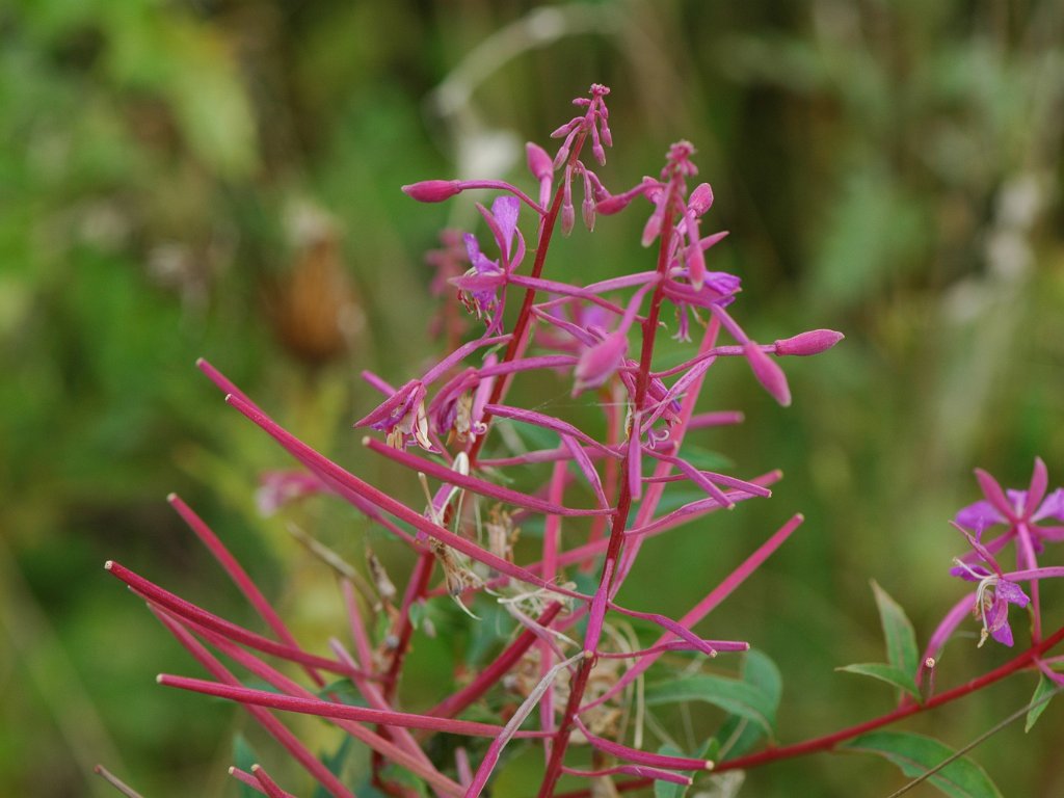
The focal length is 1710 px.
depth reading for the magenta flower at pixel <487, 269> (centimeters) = 29.5
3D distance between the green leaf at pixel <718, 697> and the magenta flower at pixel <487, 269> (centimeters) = 11.0
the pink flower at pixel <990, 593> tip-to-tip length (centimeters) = 2.3
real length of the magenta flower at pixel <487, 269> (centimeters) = 2.4
